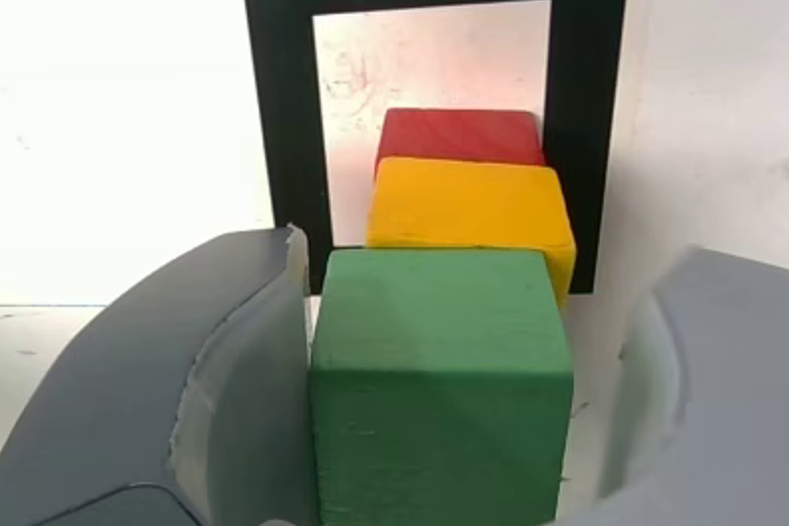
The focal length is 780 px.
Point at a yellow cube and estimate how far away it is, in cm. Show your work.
Position in the image: (429, 202)
Edges: (376, 182), (573, 241)
Apparent span = √((573 − 376)² + (241 − 182)²) = 206 px
Physical span ≈ 4.5 cm
Depth = focal length × physical span / apparent span = 780 × 4.5 / 206 = 17.0 cm
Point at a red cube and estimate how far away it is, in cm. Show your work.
Position in the image: (415, 132)
Edges: (380, 138), (536, 134)
Apparent span = √((536 − 380)² + (138 − 134)²) = 156 px
Physical span ≈ 4.0 cm
Depth = focal length × physical span / apparent span = 780 × 4.0 / 156 = 20.0 cm
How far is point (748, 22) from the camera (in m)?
0.191
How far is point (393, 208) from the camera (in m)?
0.170
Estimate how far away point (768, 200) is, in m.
0.214
